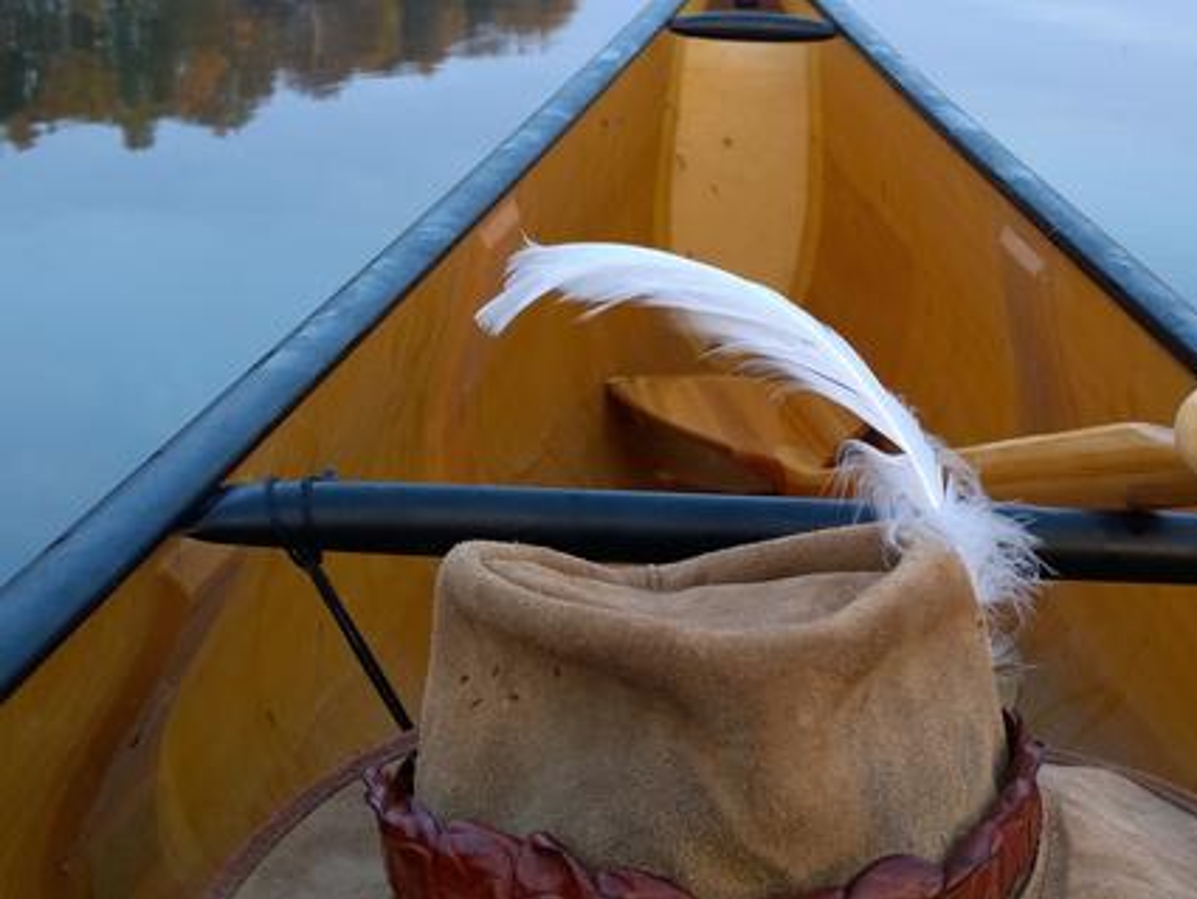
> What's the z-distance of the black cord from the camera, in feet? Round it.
4
